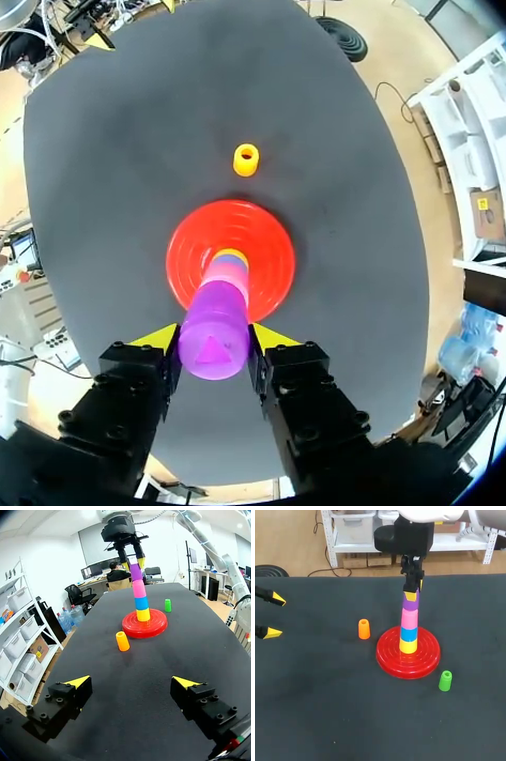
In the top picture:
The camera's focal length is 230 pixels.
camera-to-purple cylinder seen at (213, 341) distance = 12.0 centimetres
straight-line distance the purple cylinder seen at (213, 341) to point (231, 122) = 28.8 centimetres
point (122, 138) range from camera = 27.5 centimetres
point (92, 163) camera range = 27.6 centimetres
